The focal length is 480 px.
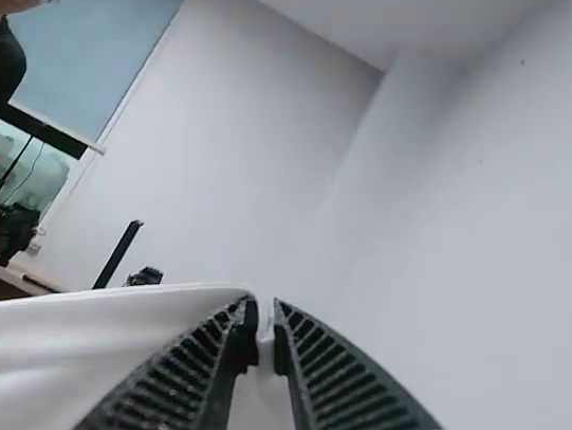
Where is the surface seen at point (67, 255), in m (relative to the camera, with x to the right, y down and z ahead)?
(-0.659, 0.123, 1.457)

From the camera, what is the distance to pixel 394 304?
0.965 meters

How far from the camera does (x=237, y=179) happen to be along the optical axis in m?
1.576

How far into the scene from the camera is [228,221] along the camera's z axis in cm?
154.1

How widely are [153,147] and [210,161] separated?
0.187 metres

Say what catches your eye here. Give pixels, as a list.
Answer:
- white shirt (54, 334)

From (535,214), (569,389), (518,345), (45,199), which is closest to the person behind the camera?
(569,389)

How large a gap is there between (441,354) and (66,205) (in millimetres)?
1206

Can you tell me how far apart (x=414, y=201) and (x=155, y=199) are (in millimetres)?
813

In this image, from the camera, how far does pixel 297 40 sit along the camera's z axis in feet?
5.649

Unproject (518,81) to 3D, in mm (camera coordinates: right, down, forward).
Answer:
(505, -290, 1044)

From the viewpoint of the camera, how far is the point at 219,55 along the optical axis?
1669 mm

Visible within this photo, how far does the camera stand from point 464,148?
108.2cm

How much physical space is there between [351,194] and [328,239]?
147 mm

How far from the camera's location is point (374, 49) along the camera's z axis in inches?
63.49

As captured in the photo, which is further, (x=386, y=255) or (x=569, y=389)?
(x=386, y=255)

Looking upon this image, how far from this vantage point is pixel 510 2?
48.89 inches

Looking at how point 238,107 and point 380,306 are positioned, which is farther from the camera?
point 238,107
